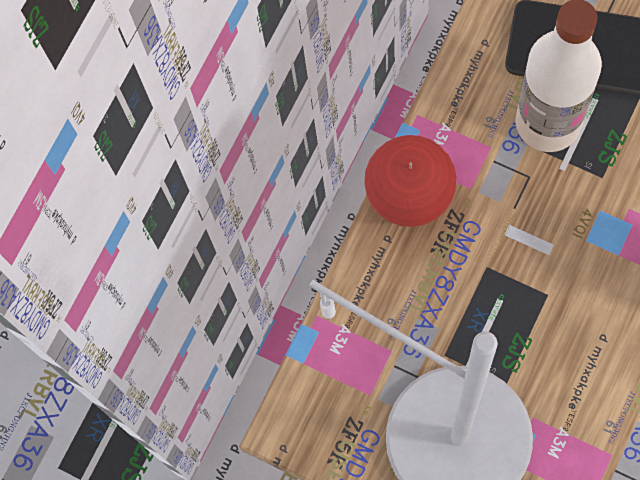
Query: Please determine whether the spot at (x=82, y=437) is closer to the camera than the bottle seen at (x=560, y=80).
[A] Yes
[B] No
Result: [B] No
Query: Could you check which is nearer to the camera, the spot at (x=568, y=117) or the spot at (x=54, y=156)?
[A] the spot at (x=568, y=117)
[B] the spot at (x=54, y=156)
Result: [B] the spot at (x=54, y=156)
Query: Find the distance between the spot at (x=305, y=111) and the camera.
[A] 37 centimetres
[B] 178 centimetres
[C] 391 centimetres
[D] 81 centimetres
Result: [B] 178 centimetres
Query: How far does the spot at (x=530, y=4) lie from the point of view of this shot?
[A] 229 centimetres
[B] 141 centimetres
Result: [B] 141 centimetres
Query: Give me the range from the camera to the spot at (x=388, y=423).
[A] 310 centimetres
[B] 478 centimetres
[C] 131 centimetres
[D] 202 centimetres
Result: [C] 131 centimetres
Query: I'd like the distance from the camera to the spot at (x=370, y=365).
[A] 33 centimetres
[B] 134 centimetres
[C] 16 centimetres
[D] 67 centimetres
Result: [B] 134 centimetres
